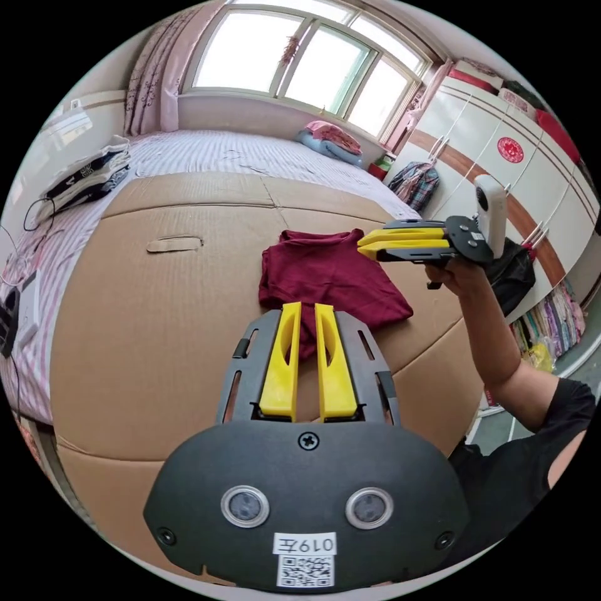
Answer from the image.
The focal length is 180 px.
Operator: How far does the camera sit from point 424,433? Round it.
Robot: Looks like 26 cm.
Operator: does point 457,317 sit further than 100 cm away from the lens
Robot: No
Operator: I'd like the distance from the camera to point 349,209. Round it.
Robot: Estimated at 71 cm.
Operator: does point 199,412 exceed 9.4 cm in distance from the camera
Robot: Yes
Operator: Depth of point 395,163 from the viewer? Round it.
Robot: I'd say 211 cm.
